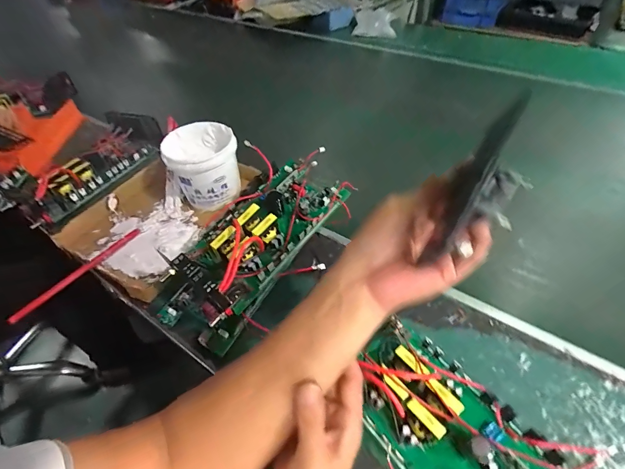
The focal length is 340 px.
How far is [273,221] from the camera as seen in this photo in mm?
480

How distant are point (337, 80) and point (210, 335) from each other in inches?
51.61

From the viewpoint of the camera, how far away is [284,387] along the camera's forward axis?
0.265 metres

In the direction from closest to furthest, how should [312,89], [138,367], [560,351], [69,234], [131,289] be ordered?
[560,351] < [131,289] < [69,234] < [138,367] < [312,89]

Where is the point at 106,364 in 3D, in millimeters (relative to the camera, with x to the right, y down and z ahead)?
(-688, 434, 1126)

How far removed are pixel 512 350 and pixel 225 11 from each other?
1670mm

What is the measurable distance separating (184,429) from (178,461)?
0.022 m

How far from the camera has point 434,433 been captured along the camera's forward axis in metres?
0.344

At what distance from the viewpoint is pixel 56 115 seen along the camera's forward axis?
867 millimetres

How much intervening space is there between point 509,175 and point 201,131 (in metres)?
0.537

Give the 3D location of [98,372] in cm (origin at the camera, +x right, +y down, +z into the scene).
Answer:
(-72.1, 46.5, 113.2)

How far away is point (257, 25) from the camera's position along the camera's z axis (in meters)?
1.309

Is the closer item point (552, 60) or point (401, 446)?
point (401, 446)

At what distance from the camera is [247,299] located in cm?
45.3

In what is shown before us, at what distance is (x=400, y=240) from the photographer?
26.2 centimetres

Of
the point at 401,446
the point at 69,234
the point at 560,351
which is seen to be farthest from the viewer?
the point at 69,234

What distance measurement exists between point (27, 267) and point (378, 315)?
0.906 m

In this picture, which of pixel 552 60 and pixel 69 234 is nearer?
pixel 69 234

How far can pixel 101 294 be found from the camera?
35.71 inches

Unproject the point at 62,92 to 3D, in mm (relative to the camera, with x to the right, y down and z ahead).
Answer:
(-707, -402, 951)

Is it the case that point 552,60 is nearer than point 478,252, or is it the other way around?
point 478,252

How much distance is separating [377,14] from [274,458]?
4.547ft

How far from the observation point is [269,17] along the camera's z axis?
131.6 cm
